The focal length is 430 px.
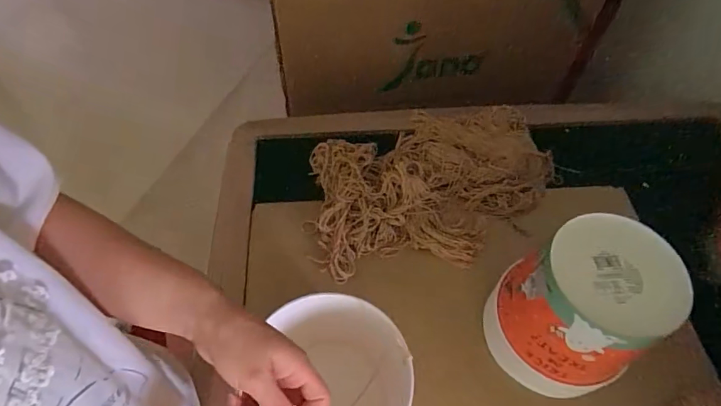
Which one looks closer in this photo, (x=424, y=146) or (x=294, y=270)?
(x=294, y=270)

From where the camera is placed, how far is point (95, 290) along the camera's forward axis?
1.080ft

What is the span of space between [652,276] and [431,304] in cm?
26.0

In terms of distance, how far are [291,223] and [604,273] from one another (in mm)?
409

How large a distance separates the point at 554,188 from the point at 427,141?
0.706 feet

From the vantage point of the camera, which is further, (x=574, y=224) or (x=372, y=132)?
(x=372, y=132)

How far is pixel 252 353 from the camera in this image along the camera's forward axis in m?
0.319

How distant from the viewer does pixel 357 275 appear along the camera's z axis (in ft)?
1.983

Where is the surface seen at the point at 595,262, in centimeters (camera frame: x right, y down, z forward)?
(23.4, 5.9, 43.1)

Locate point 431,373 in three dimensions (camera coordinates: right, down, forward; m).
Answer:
(0.088, 0.213, 0.542)

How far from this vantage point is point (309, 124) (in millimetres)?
750

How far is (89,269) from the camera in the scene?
1.085 ft

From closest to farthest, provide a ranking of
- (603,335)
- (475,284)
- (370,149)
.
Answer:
(603,335) < (475,284) < (370,149)

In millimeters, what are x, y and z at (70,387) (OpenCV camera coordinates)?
(-169, 107, 252)

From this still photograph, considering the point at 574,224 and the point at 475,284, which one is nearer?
the point at 574,224

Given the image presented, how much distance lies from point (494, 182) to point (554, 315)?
288 mm

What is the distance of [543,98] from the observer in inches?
31.81

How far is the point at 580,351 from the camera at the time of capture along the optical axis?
1.388 feet

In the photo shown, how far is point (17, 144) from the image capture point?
311 millimetres

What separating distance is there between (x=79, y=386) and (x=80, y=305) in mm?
59

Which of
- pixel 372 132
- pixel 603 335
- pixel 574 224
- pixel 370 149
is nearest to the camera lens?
pixel 603 335

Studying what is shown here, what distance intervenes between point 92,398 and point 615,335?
40.8cm

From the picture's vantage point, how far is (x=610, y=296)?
0.408 meters
